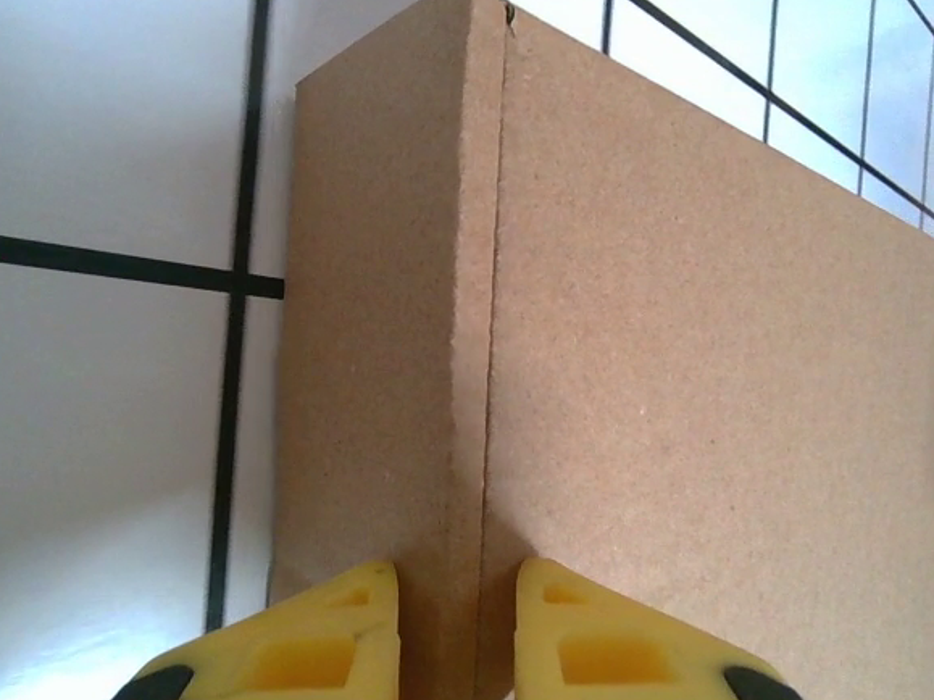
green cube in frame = false
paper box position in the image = x=699, y=379
